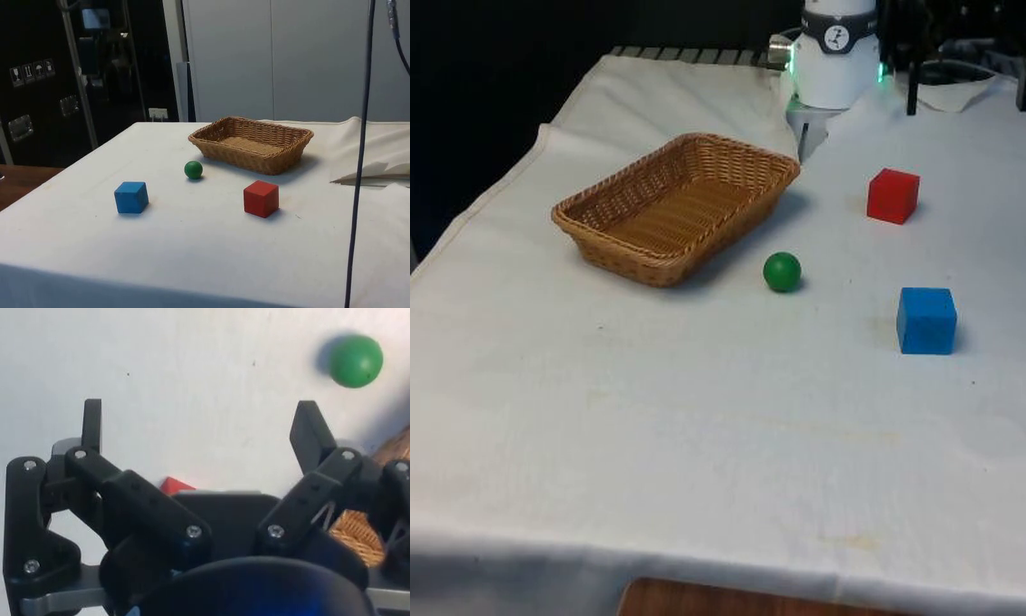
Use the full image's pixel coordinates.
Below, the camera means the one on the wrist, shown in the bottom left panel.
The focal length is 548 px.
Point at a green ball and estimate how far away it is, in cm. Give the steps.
Position in the image: (357, 360)
Opposite edges: (356, 334), (356, 388)
Apparent size = 388 - 334 = 54 px
Real size ~ 4.3 cm
Distance = focal length * real size / apparent size = 548 * 4.3 / 54 = 43.6 cm
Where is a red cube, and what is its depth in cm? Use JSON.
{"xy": [177, 484], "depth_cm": 57.9}
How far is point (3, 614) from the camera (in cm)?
73.8
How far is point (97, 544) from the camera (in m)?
0.647
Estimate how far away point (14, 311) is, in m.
0.472
